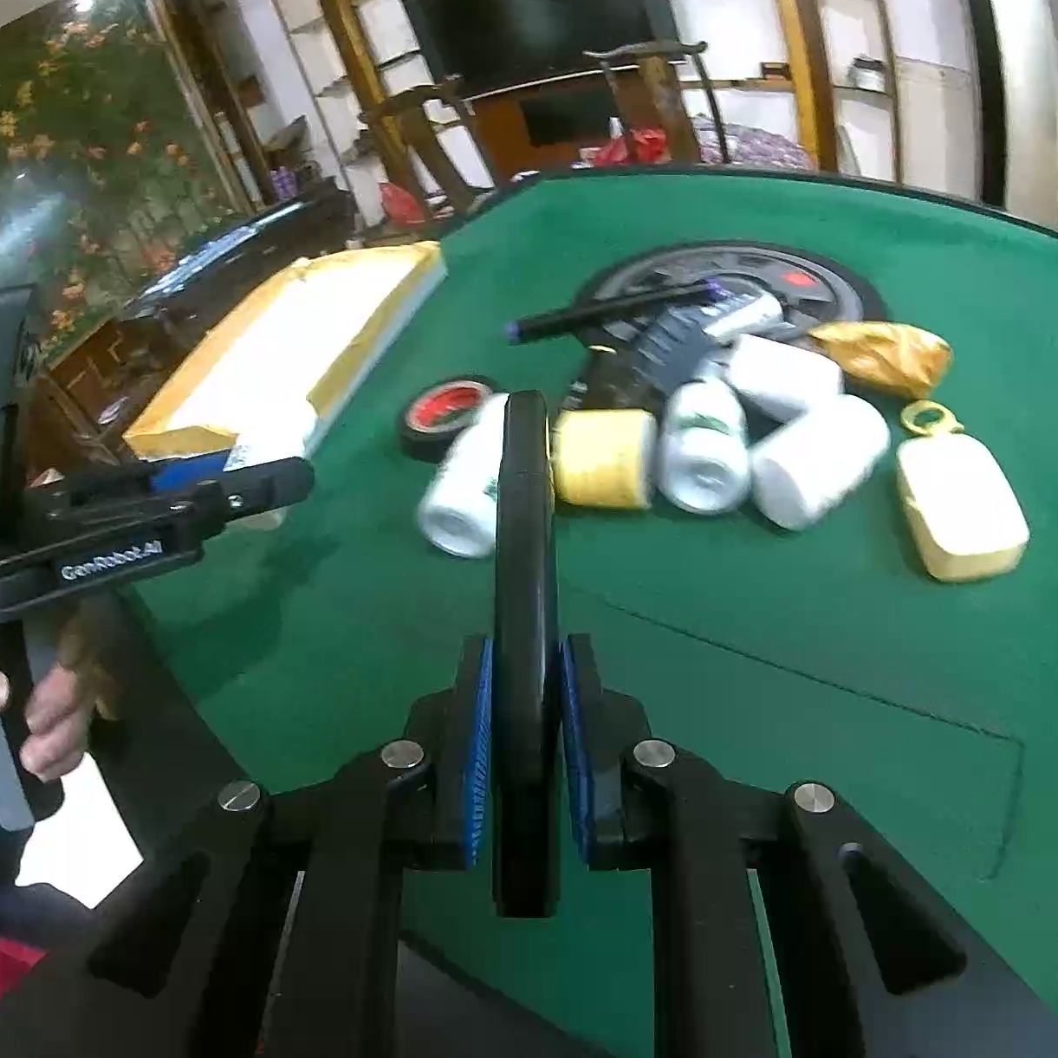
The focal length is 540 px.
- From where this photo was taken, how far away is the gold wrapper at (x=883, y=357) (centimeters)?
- 21.0cm
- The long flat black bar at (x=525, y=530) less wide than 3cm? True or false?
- true
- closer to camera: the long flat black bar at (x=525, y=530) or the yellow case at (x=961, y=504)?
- the long flat black bar
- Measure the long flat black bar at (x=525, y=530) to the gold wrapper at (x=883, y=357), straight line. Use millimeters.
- 213mm
